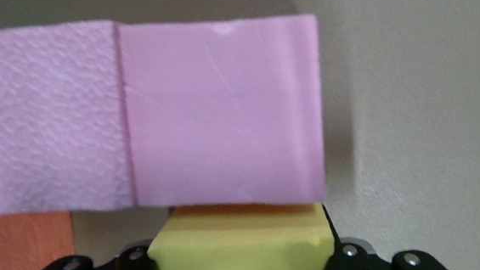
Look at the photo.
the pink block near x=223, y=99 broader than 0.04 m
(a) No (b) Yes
b
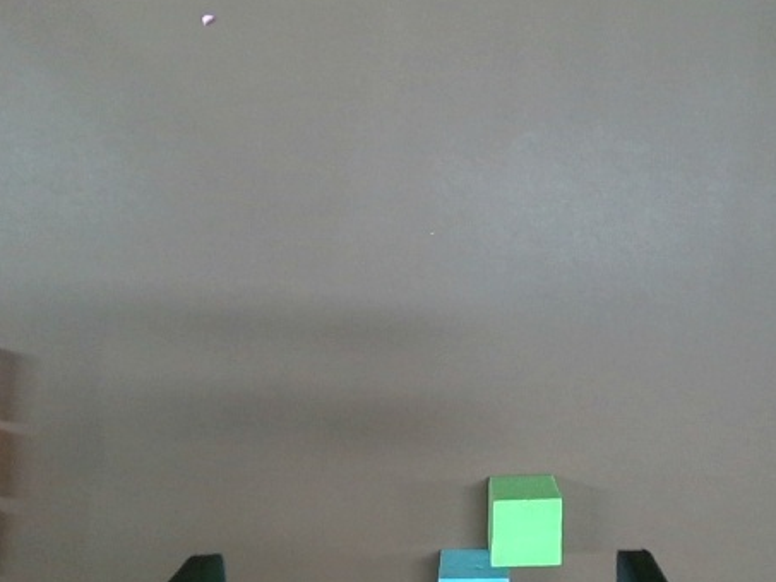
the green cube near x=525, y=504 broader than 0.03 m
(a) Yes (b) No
a
